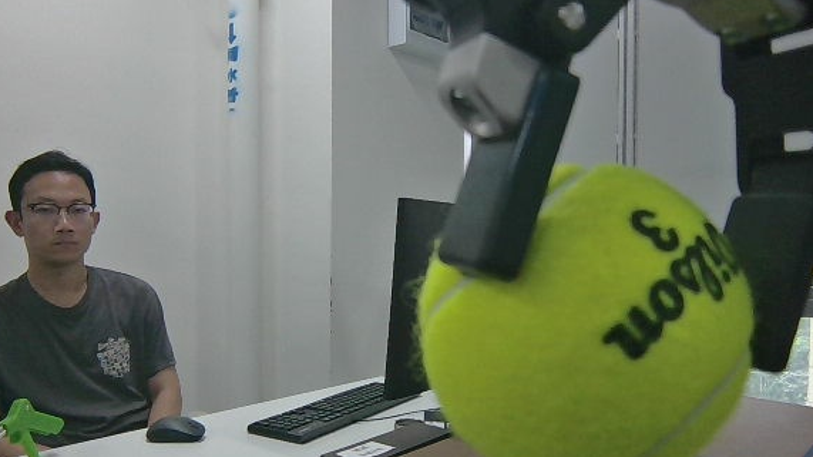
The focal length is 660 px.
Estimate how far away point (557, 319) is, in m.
0.120
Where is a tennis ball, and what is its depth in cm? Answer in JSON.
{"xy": [590, 370], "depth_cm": 11.9}
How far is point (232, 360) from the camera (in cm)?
251.6
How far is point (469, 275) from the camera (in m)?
0.128
